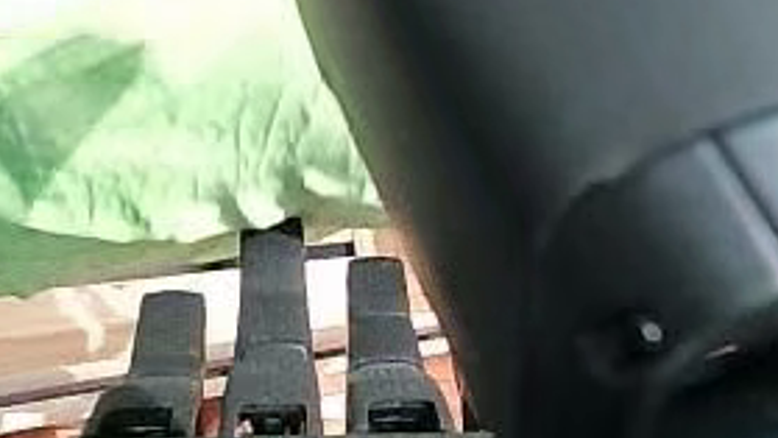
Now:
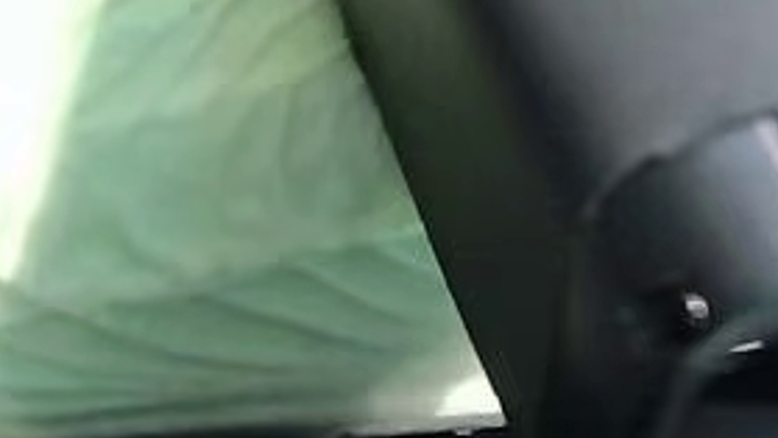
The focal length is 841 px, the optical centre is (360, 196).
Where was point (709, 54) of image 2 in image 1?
moved
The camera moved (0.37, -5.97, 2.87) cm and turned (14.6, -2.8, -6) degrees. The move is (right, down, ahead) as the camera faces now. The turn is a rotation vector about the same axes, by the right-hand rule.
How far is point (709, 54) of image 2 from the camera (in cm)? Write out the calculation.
Match in image 1: it moved, so can't triangulate
Estimated depth ≈ 5.3 cm
